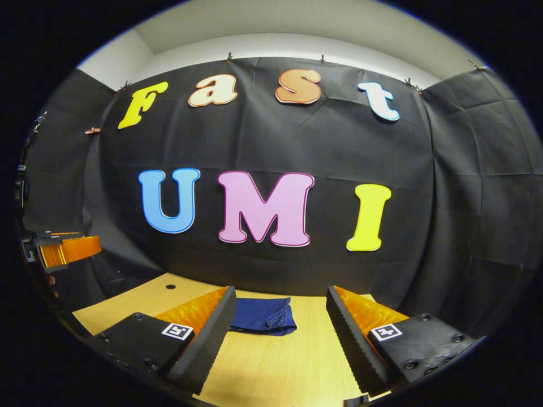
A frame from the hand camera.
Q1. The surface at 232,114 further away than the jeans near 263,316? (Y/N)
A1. Y

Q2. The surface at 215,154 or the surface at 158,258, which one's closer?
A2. The surface at 215,154 is closest.

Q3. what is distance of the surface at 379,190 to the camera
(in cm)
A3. That's 63.1cm.

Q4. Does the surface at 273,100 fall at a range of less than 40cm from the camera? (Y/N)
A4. N

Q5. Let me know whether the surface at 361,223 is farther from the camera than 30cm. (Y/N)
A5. Y

